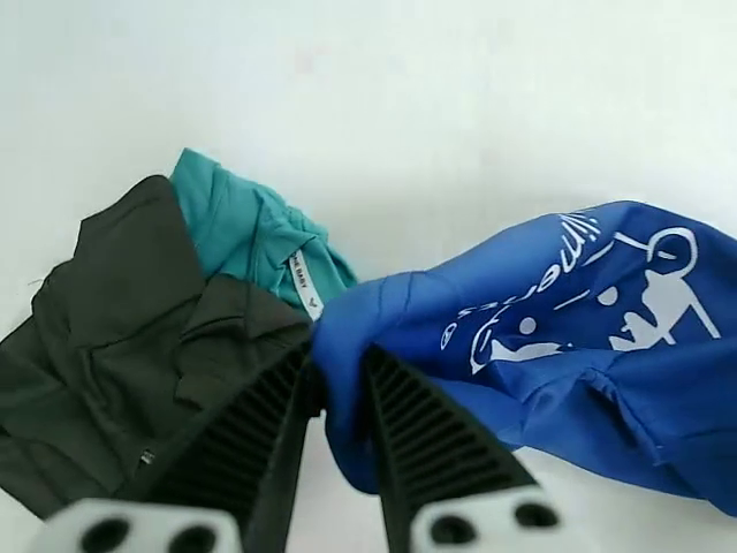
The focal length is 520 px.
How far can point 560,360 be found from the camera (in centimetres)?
23.5

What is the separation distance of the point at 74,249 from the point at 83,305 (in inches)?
2.47

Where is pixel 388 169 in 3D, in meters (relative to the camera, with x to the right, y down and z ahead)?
(0.018, -0.058, 0.305)

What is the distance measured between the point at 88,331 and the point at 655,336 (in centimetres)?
28.6

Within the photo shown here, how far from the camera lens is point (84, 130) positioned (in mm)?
346

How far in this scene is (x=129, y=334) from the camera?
0.931 feet

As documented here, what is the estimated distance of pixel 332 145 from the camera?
31.3cm

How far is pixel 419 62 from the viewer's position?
308mm

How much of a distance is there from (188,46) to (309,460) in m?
0.268

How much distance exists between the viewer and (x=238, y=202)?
0.302 meters

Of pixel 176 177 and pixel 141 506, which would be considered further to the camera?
pixel 176 177

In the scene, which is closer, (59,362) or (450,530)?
(450,530)

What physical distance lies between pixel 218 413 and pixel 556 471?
220 mm

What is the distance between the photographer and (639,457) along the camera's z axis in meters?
0.229

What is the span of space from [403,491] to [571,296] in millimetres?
177

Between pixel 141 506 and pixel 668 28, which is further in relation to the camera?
pixel 668 28

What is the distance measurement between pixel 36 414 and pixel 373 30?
28.7 cm

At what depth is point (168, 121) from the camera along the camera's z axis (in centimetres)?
33.6

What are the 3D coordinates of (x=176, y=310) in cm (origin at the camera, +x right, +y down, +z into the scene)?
(-9.9, 2.2, 28.8)

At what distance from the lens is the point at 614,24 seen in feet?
0.945

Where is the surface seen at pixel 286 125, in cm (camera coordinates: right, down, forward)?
(-4.4, -8.8, 32.0)
